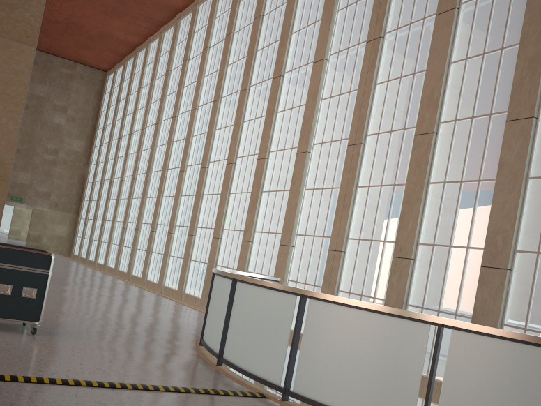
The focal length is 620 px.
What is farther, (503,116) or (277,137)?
(277,137)

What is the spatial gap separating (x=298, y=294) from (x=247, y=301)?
5.23ft

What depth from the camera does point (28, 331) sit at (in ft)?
38.4

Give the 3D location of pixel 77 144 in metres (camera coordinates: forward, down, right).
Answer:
(58.28, -5.38, -17.83)

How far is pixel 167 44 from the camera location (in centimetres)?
4310

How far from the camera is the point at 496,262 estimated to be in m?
13.9

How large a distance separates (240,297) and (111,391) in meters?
3.51

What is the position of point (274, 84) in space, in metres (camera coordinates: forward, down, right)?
(26.49, -4.98, 0.17)

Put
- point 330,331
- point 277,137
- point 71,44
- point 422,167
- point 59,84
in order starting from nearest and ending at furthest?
point 330,331, point 422,167, point 277,137, point 71,44, point 59,84

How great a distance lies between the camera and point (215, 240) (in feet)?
93.5

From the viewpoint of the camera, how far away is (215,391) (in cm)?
905

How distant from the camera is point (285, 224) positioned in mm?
23025

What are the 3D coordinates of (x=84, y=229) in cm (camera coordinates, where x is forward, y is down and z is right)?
(5453, 232, -1621)

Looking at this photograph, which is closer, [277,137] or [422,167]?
[422,167]

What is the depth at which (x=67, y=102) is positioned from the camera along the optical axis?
57983 millimetres

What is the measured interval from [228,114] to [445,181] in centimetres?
1643

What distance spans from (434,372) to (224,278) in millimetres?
5574

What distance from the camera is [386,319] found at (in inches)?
325

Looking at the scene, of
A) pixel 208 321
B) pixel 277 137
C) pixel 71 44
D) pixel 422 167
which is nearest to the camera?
pixel 208 321

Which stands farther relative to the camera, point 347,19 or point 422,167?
point 347,19

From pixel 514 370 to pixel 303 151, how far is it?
16355 mm

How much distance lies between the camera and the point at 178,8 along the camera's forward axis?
134 feet

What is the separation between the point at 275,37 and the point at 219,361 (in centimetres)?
1935
